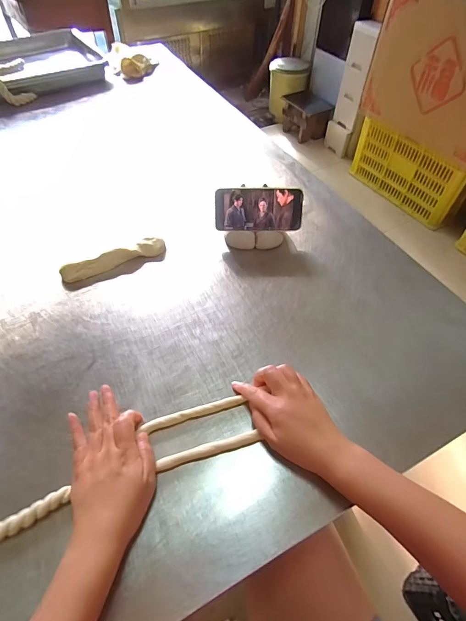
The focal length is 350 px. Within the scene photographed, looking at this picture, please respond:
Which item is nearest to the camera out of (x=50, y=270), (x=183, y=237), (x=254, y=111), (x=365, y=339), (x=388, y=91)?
(x=365, y=339)

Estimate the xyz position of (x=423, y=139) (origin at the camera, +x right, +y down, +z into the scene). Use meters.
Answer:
(0.840, -0.757, 1.529)

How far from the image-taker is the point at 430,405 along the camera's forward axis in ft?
1.518

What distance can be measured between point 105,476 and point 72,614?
10.9cm

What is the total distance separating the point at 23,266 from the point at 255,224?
0.404 metres

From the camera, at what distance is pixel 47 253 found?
0.617m

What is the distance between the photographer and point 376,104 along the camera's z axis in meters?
1.642

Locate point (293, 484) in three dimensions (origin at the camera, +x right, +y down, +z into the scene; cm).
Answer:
(6.9, 19.9, 39.6)

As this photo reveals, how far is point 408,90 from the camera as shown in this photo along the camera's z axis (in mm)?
1493

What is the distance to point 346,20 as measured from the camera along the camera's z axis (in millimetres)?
1991

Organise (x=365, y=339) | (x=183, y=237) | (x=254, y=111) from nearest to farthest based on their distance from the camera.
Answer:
1. (x=365, y=339)
2. (x=183, y=237)
3. (x=254, y=111)

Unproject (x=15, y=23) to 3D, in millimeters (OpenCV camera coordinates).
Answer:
(-1039, -1369, 1650)

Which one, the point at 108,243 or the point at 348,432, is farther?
the point at 108,243

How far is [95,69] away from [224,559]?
1296 millimetres

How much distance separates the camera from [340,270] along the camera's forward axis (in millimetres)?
596

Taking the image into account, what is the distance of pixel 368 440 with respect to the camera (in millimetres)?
426

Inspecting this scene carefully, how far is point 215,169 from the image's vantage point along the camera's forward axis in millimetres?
830

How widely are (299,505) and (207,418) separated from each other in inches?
5.59

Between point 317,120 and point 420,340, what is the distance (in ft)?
6.414

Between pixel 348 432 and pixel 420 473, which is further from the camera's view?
pixel 420 473

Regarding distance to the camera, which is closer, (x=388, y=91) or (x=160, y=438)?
(x=160, y=438)

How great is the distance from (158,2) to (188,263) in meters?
2.417

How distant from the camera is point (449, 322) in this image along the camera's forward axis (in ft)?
1.756
